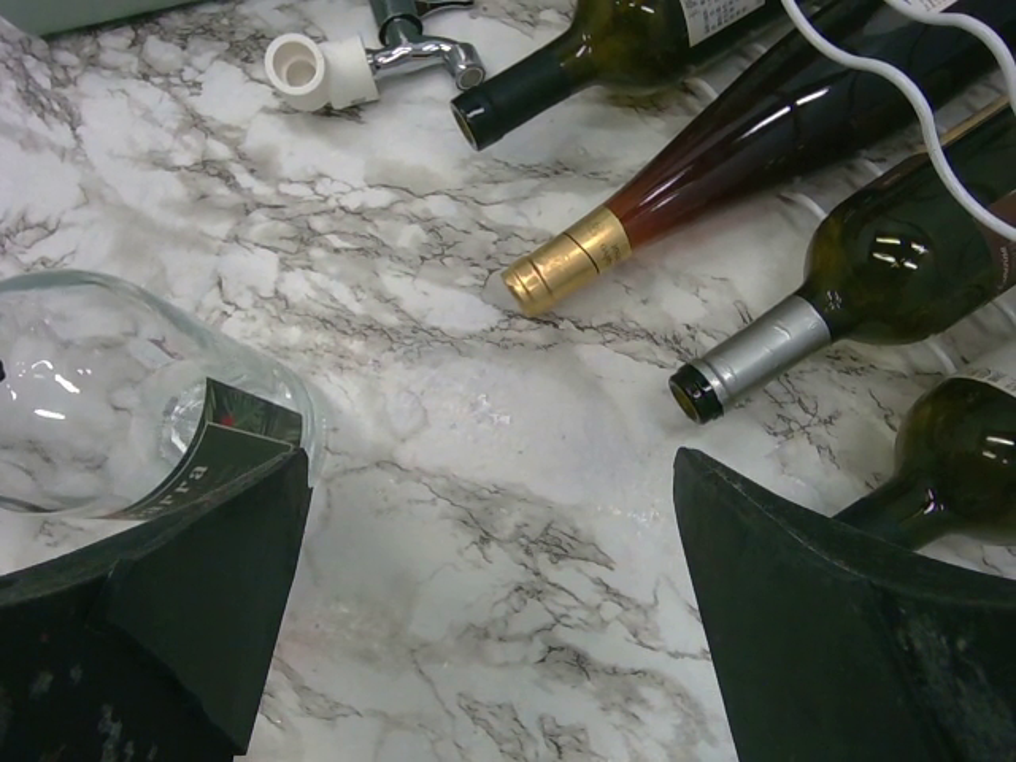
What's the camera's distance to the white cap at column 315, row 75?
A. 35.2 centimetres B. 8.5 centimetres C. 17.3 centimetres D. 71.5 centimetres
A
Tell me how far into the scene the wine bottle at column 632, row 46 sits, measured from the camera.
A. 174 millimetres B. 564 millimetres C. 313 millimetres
C
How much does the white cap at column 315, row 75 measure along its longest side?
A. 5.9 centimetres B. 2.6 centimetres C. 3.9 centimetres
A
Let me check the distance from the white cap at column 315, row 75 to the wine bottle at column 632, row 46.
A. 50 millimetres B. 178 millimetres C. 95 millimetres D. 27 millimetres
B
